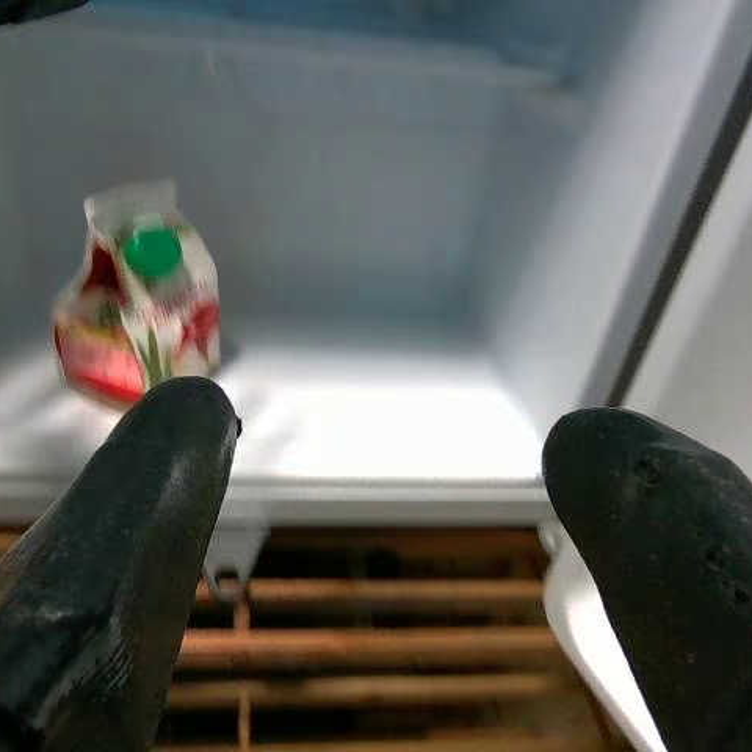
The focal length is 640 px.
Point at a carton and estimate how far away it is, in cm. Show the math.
Position in the image: (138, 298)
Edges: (55, 303), (219, 288)
Size in pixels = sqrt((219 - 55)^2 + (303 - 288)^2) = 165 px
Real size: about 8.5 cm
Distance = focal length * real size / size in pixels = 640 * 8.5 / 165 = 33.0 cm
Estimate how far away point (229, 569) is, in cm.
32.2
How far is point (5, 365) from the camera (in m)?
0.373
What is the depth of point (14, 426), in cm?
33.4
